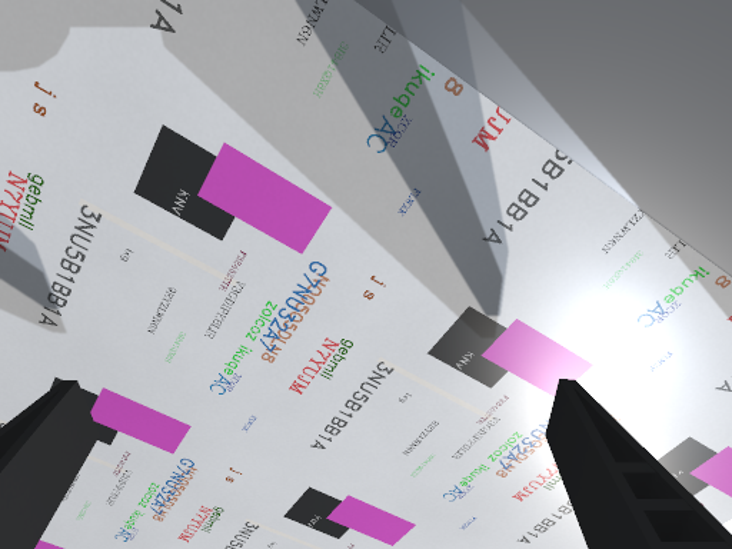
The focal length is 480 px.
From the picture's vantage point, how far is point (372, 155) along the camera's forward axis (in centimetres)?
8.8

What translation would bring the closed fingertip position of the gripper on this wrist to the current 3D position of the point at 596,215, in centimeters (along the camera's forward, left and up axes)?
(-0.1, -5.4, 3.8)

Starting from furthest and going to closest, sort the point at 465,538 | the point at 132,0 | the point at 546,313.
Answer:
the point at 465,538
the point at 546,313
the point at 132,0

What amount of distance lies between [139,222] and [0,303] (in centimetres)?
4.0

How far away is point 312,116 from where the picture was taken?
8.5 cm

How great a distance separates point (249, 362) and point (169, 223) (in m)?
0.036

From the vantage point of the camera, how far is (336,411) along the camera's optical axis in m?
0.118

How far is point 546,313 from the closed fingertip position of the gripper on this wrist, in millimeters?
52

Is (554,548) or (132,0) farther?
(554,548)

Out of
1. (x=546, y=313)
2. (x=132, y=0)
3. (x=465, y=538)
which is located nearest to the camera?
(x=132, y=0)

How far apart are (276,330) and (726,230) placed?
0.308 feet

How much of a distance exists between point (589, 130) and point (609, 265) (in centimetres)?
2.8

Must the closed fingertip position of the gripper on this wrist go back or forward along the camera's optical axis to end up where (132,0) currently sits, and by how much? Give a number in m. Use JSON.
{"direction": "back", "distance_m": 0.017}

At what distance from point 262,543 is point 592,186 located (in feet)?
0.436

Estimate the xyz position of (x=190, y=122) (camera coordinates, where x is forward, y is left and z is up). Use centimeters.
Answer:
(8.6, 3.1, 2.7)

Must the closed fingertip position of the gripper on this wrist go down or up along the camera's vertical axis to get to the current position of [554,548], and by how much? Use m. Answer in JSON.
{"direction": "down", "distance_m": 0.055}

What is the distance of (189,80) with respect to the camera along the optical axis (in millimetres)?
82

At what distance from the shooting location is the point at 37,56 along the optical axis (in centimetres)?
8.1

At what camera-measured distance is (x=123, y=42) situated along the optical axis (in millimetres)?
80

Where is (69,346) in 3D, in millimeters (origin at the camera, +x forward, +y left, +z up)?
(110, 68, -17)

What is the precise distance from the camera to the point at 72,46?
8.0cm

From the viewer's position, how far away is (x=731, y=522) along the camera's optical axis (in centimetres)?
13.5

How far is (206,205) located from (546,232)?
67 mm

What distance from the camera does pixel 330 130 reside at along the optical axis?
86 mm

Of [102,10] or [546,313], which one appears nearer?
[102,10]

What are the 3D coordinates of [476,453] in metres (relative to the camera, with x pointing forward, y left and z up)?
(0.124, -0.029, -0.046)
